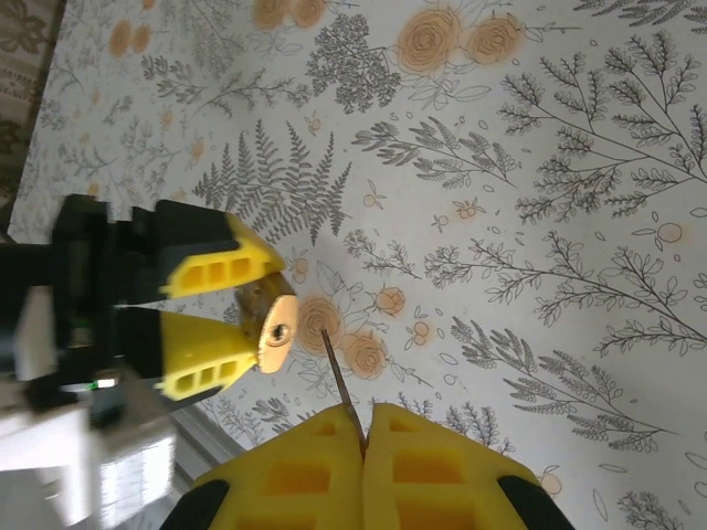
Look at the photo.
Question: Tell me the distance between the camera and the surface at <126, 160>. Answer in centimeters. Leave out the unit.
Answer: 42.7

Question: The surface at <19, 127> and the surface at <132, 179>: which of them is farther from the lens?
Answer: surface at <19, 127>

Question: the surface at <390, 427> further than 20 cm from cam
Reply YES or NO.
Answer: NO

